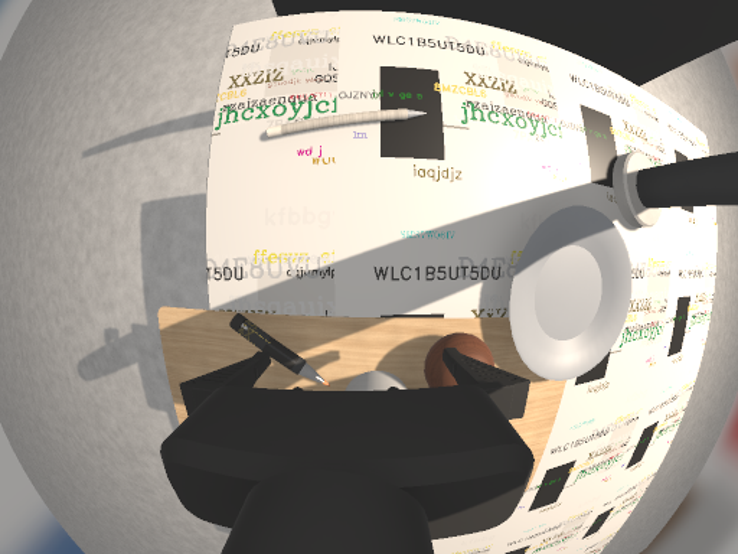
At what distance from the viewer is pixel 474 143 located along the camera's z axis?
223 mm

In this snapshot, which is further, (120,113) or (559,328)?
(120,113)

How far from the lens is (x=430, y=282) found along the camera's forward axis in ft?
0.772

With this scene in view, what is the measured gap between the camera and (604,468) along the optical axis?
277mm

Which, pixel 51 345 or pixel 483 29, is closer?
pixel 483 29

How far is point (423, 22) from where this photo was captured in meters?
0.206

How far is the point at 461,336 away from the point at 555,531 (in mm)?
497

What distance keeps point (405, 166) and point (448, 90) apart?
0.089 metres

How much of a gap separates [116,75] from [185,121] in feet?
2.130

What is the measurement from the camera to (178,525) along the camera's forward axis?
1.009 metres

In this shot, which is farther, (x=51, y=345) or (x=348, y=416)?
(x=51, y=345)

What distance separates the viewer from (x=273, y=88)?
21.2cm

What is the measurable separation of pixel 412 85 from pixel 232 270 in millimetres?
227

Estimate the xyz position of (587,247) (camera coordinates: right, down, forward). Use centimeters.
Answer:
(21.8, -3.0, 23.0)

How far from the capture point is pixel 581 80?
21.4 centimetres

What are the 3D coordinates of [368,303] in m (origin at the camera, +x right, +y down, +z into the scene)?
(-0.001, 0.022, 0.236)

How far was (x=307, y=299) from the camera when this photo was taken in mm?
234
